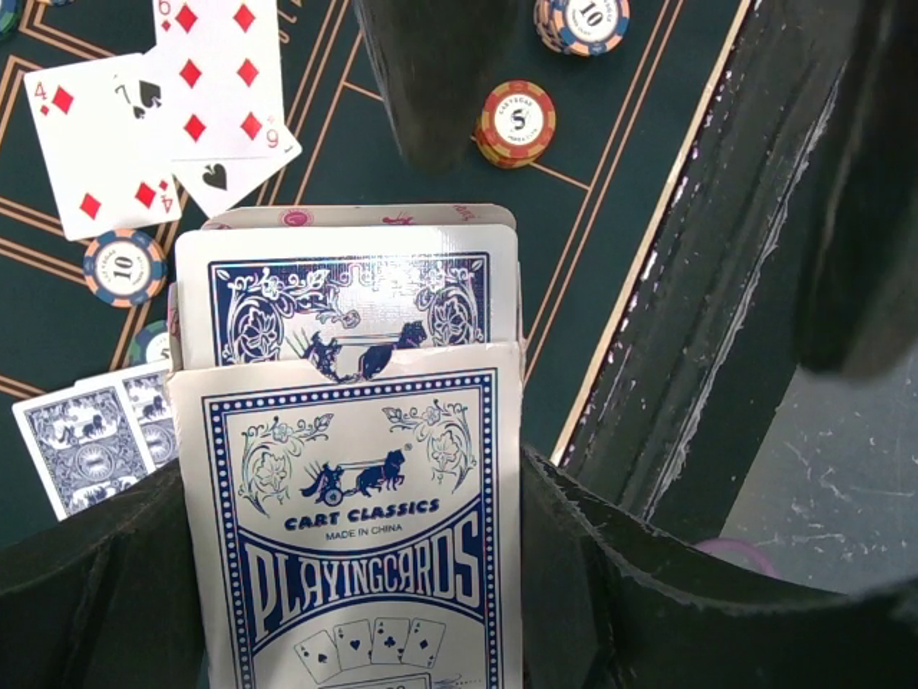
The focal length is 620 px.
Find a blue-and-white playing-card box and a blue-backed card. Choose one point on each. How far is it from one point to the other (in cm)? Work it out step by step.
Blue-and-white playing-card box: at (352, 477), depth ~ 11.4 cm
Blue-backed card: at (326, 294), depth ~ 11.1 cm
Gap across the image ~ 3.4 cm
Depth gap = 11.4 - 11.1 = 0.3 cm
Straight-line distance = sqrt(gap across the image**2 + depth gap**2) = sqrt(3.4**2 + 0.3**2) = 3.4 cm
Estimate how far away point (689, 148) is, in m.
0.35
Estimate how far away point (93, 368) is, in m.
0.34
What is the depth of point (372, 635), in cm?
11.8
